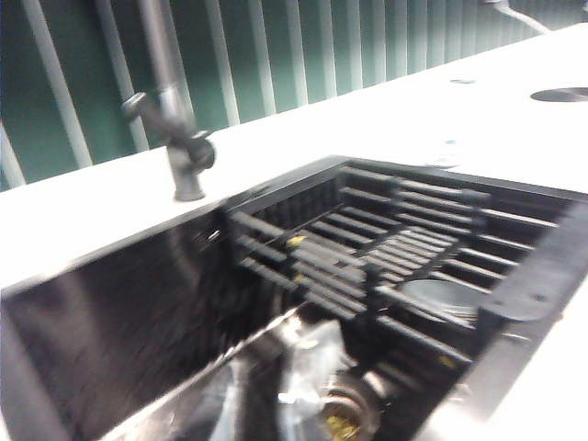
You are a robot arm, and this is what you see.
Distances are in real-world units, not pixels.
The segment joining the spot at pixel (247, 113) and the spot at pixel (92, 398) has a length of 45.5 cm.
Between the spot at pixel (50, 165) and the spot at pixel (90, 290), the distance is 18.1 cm.
Comparing the spot at pixel (247, 113) and the spot at pixel (92, 398), the smaller distance from the camera belongs to the spot at pixel (92, 398).
From where the picture was taken, the spot at pixel (93, 393) is about 45.7 cm away.
The spot at pixel (93, 393) lies at a distance from the spot at pixel (30, 278) of about 14.9 cm.
Comparing how far the spot at pixel (50, 165) and the spot at pixel (30, 278) are from the camera, the nearer is the spot at pixel (30, 278).
